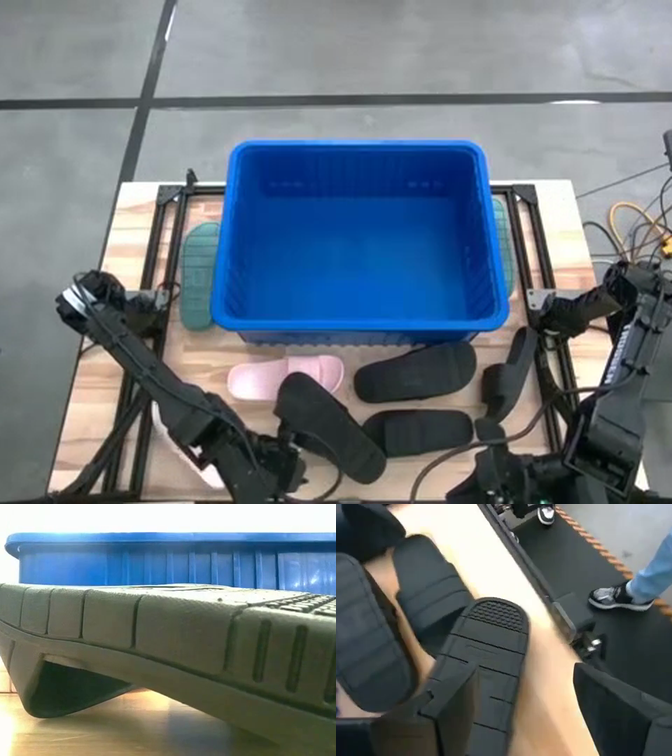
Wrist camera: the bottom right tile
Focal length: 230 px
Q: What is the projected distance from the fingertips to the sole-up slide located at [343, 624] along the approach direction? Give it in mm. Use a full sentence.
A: The sole-up slide located at [343, 624] lies ahead of the gripper tips, along the gripper axis, by 173 millimetres.
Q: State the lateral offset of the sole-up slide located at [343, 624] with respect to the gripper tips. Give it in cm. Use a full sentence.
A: The side offset from the fingertips to the sole-up slide located at [343, 624] works out to 21.6 centimetres to the left.
